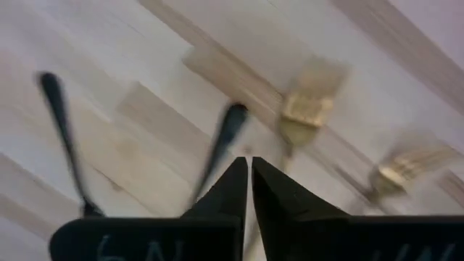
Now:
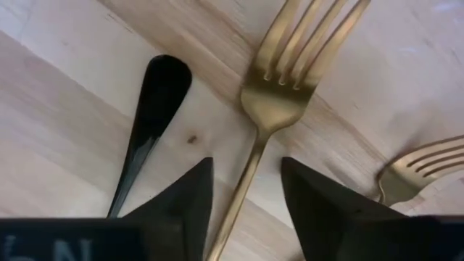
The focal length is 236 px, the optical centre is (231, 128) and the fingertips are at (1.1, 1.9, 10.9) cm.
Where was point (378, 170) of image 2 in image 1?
[370, 173]
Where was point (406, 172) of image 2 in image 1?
[390, 175]
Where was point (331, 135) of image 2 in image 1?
[337, 149]
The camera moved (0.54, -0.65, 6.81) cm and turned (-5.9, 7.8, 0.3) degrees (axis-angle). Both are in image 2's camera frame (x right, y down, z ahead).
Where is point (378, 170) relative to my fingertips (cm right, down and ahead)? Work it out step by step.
In image 1: (370, 173)
Lens distortion: small
With the camera's turn undone = (370, 173) rotated by (5.9, -7.8, -0.3) degrees = (328, 145)
Parallax in x = 328 - 378 = -50 px
Pixels from centre = 328 - 231 = 97 px
Depth = (focal length * move right - pixels from centre * move ahead) / parallax = (236 * 0.54 - 97 * 6.81) / (-50) = (127.44 - 660.57) / (-50) = -533.13 / (-50) = 10.7 cm
Right of the camera = (x - centre x) * depth / focal length = (378 - 231) * 10.7 / 236 = 6.7 cm
Down from the camera = (y - centre y) * depth / focal length = (170 - 128) * 10.7 / 236 = 1.9 cm
Offset = (right, down, depth) - fingertips = (6.7, 1.9, 10.7) - (1.1, 1.9, 10.9) = (5.6, 0.0, -0.2) cm
Between the fingers? no
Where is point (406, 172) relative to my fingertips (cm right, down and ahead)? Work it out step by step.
In image 1: (390, 175)
Lens distortion: small
With the camera's turn undone = (390, 175) rotated by (5.9, -7.8, -0.3) degrees = (345, 147)
Parallax in x = 345 - 406 = -61 px
Pixels from centre = 345 - 231 = 114 px
Depth = (focal length * move right - pixels from centre * move ahead) / parallax = (236 * 0.54 - 114 * 6.81) / (-61) = (127.44 - 776.34) / (-61) = -648.9 / (-61) = 10.6 cm
Right of the camera = (x - centre x) * depth / focal length = (406 - 231) * 10.6 / 236 = 7.9 cm
Down from the camera = (y - centre y) * depth / focal length = (172 - 128) * 10.6 / 236 = 2.0 cm
Offset = (right, down, depth) - fingertips = (7.9, 2.0, 10.6) - (1.1, 1.9, 10.9) = (6.8, 0.1, -0.3) cm
Between the fingers? no
